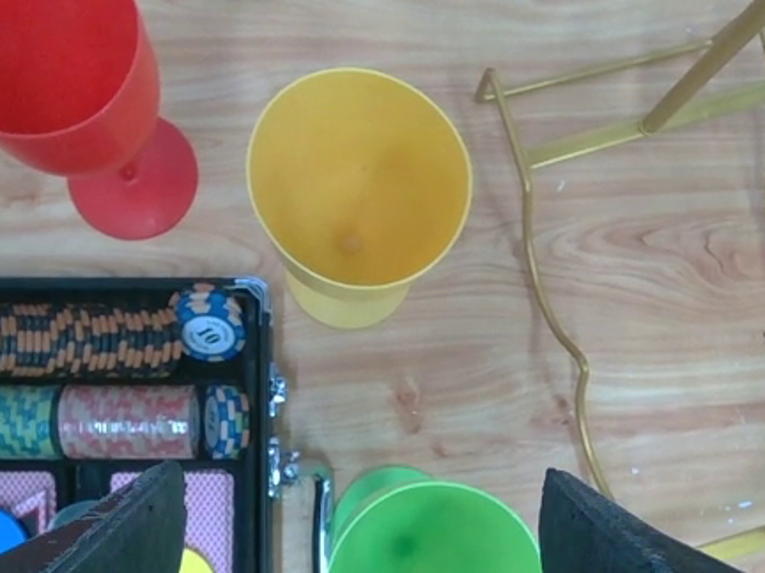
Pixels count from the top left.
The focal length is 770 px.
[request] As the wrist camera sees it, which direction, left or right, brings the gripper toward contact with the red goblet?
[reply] Left.
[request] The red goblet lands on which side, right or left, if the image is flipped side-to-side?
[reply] Right.
